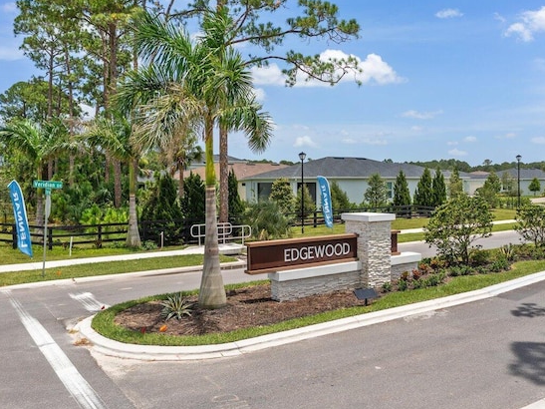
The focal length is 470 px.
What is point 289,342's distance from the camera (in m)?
7.18

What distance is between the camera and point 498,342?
6848 mm

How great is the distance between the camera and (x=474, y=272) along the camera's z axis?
11.1 m

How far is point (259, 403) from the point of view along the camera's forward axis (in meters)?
5.27

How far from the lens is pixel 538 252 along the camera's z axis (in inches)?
515

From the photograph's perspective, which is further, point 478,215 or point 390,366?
point 478,215

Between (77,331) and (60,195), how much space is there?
82.6ft

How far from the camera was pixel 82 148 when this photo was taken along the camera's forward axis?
21.1 meters

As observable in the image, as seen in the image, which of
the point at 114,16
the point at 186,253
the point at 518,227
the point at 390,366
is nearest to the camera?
the point at 390,366

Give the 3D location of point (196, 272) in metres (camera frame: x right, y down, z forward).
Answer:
(-2.42, 2.18, 15.13)

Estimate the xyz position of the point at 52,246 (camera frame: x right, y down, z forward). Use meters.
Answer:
(-9.06, 1.74, 19.65)

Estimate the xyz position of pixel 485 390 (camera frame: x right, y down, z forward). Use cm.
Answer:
(245, 213, 535)

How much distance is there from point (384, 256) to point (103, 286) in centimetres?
764

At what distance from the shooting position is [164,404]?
5341mm

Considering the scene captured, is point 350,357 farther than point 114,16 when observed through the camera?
No

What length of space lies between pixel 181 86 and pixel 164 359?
468 centimetres

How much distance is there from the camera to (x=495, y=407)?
16.2ft

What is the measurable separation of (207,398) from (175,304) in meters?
3.38

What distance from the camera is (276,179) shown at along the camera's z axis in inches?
1453

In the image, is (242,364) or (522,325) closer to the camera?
(242,364)

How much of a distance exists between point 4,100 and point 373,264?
62.4m

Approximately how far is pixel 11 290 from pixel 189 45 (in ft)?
27.5

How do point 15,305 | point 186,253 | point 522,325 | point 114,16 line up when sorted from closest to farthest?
point 522,325, point 15,305, point 186,253, point 114,16
